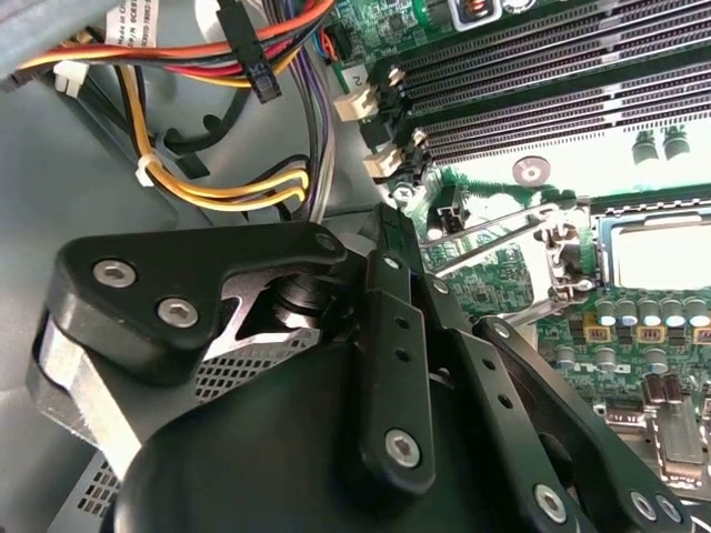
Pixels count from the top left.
- please estimate depth for the pale glaring square near (660, 253)
Give it in mm. Number only.
= 140
- What distance separates point (592, 114) from the camera (mm)? Number only.
= 115
- In this picture, how far from the camera is point (113, 28) (mm)? Number only.
= 99
- Which is the closer of the two, point (709, 234) or point (311, 393)?
= point (311, 393)
- How much is the distance from point (441, 283) to point (592, 114) (mm)? Number only.
= 61
